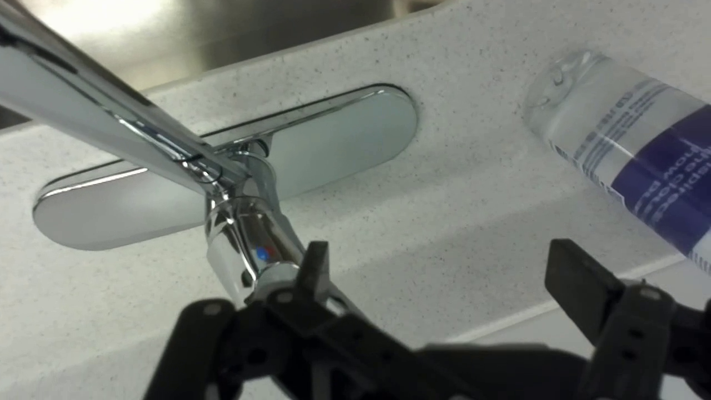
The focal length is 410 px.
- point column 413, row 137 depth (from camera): 30.6 cm
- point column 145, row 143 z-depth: 16.2 cm
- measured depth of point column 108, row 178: 25.1 cm
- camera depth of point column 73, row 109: 12.6 cm
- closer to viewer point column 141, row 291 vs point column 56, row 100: point column 56, row 100
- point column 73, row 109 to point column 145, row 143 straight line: 3.7 cm
